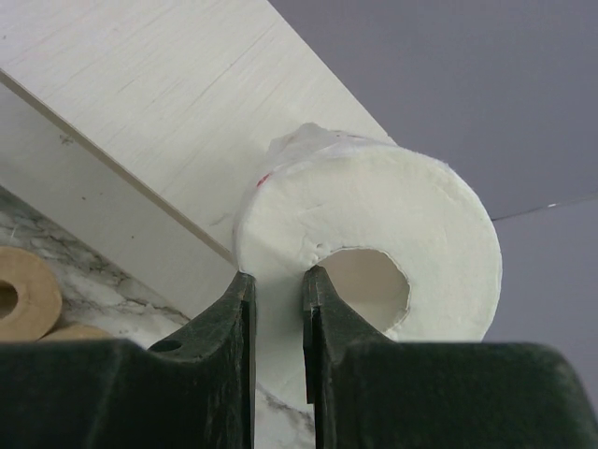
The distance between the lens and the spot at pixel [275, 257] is 5 inches.
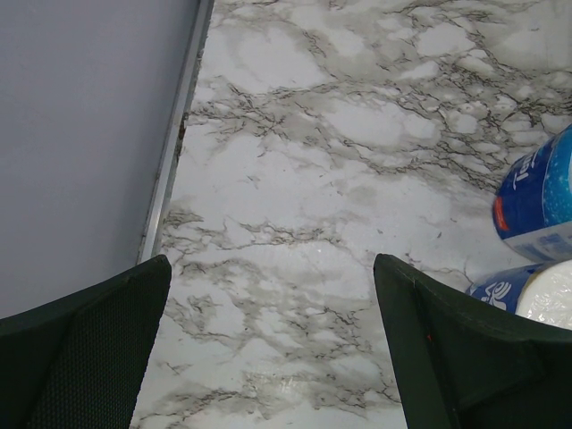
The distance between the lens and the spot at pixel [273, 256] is 14 inches.
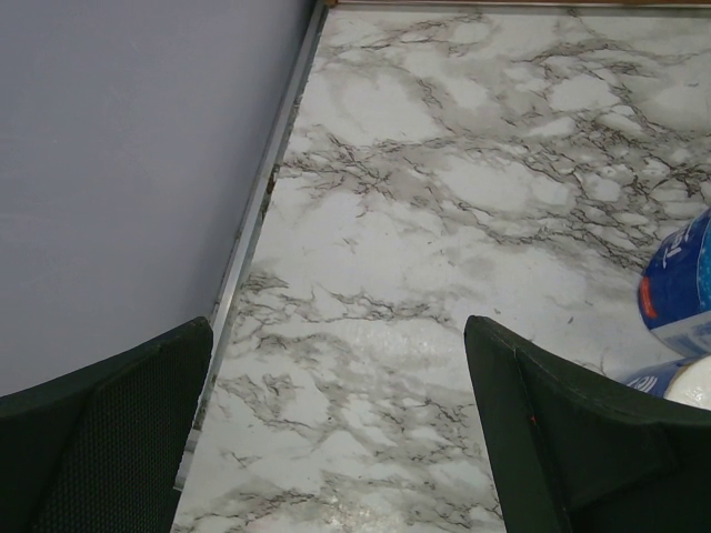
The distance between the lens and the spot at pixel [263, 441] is 14 inches.
